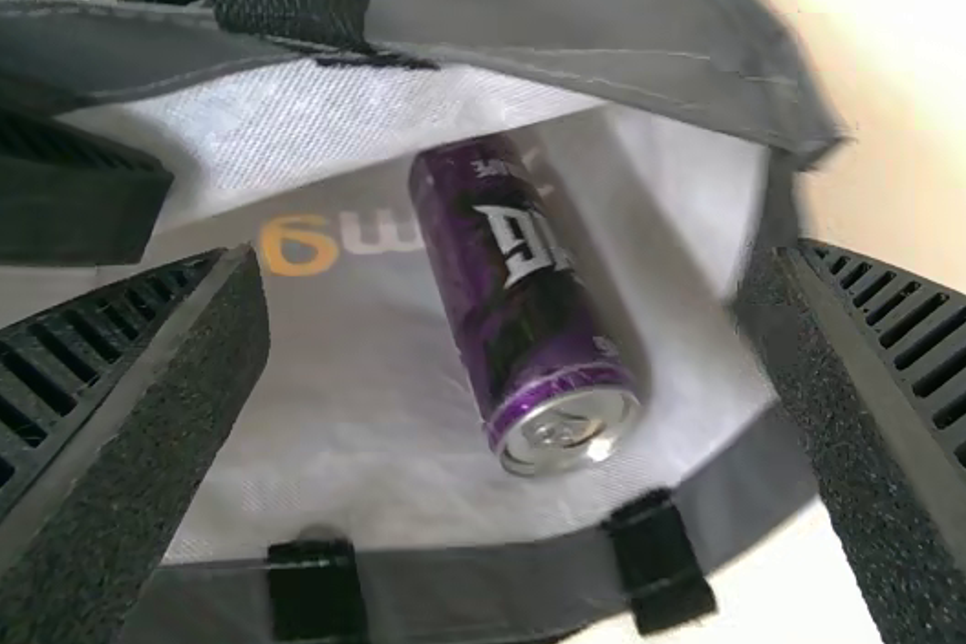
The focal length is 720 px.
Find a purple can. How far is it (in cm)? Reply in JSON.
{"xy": [557, 399], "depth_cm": 24.9}
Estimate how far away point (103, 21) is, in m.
0.142
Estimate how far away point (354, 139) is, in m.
0.168
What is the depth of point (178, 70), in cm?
15.2
